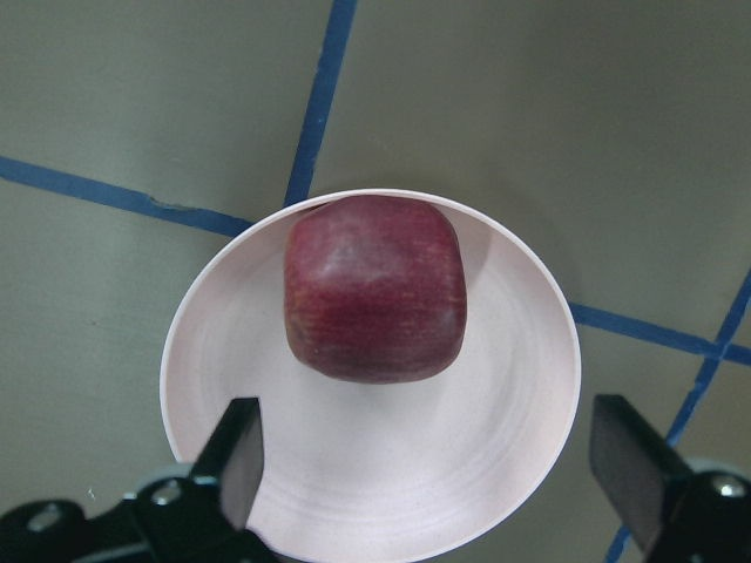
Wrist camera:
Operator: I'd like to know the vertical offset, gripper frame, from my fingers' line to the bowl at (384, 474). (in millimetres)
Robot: down 95
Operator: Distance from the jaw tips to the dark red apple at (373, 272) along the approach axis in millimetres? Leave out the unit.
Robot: 35
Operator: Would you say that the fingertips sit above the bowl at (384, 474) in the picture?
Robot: yes
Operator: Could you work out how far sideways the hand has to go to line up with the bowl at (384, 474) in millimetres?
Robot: left 15
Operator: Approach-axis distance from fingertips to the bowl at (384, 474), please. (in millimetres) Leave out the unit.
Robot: 123
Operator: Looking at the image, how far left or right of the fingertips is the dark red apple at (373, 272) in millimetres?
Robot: left 16
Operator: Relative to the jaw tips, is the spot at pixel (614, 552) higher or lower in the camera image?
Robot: lower
